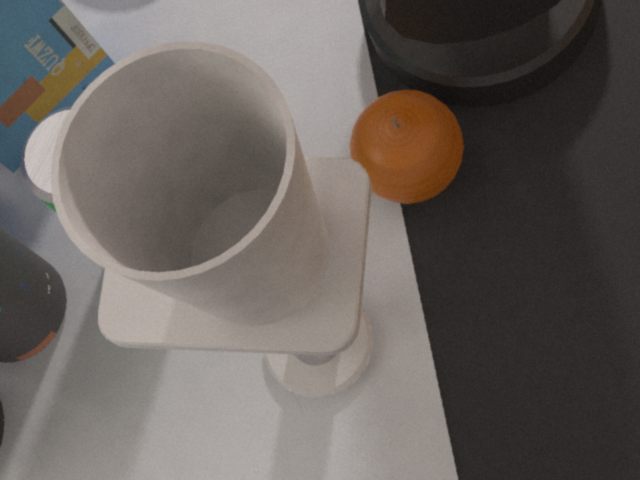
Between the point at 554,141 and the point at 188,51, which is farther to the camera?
the point at 554,141

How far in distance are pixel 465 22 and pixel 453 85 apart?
5.8 centimetres

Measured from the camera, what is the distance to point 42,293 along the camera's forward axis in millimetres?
743

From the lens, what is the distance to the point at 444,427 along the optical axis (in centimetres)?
70.4

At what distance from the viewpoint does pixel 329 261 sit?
0.568 meters

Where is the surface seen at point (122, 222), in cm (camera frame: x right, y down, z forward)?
(-7.8, -0.7, 52.2)

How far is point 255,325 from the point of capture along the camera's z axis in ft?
1.849

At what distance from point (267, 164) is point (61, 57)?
0.263 meters

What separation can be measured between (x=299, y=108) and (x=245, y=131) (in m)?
0.253

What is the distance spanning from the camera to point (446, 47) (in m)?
0.738

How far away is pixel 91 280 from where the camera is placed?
78.0 centimetres

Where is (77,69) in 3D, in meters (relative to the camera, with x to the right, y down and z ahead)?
(-0.145, -0.102, 0.792)

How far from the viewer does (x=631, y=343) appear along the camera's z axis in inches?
27.45

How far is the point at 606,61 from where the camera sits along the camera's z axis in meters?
0.751

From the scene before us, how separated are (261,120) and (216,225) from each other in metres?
0.079

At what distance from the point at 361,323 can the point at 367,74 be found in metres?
0.154

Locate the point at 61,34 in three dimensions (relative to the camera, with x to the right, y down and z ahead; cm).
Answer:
(-14.8, -11.8, 76.1)

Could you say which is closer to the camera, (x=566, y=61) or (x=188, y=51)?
(x=188, y=51)

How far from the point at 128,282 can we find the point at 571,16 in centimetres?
29.8

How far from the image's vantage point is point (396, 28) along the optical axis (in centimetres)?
67.2
